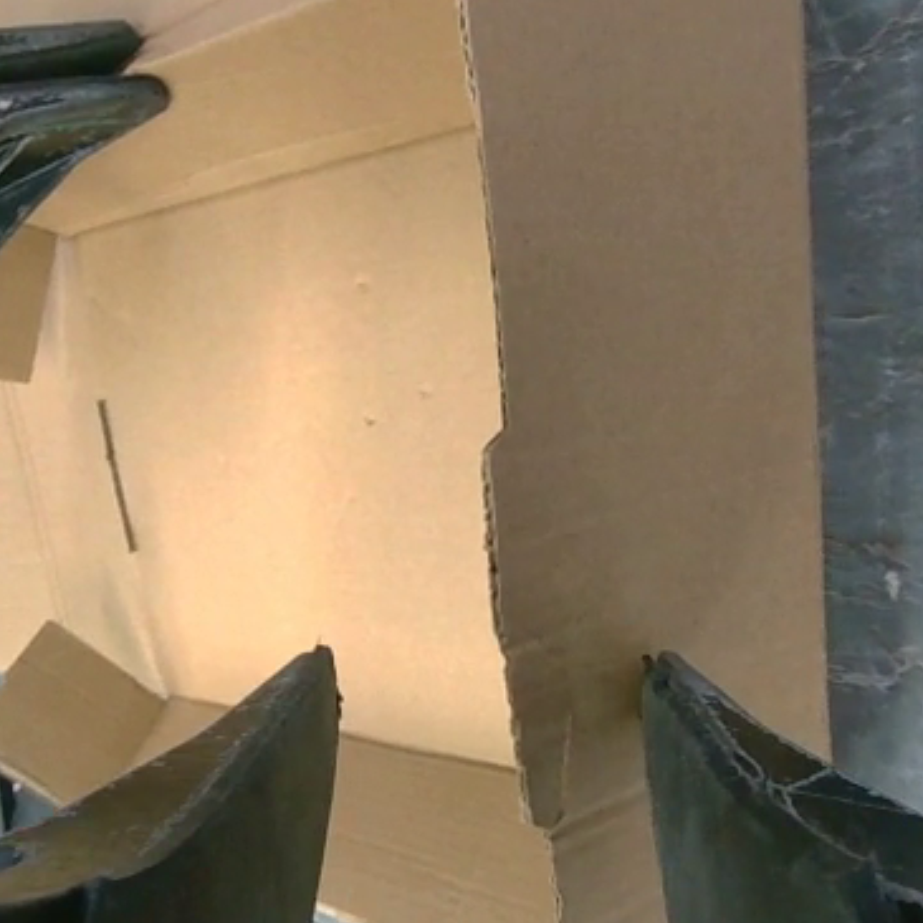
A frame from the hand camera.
How deep is the cardboard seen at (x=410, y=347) relative to the fingertips, in the gripper's pointing direction?
A: 14 cm
B: 10 cm
A: 14 cm
Does the hand's line of travel pass the cardboard at a distance of 4.1 cm or less?
A: No
B: Yes
A: No
